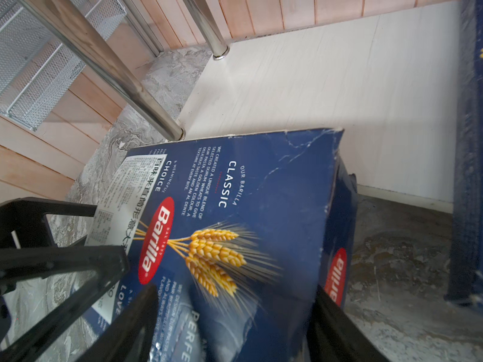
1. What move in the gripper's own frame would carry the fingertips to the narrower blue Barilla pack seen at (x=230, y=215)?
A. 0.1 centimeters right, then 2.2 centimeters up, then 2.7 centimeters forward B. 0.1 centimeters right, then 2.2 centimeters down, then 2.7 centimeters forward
A.
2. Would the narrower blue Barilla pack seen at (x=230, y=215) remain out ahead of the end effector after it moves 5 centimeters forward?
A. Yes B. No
B.
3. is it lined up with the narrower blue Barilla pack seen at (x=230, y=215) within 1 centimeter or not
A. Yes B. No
B.
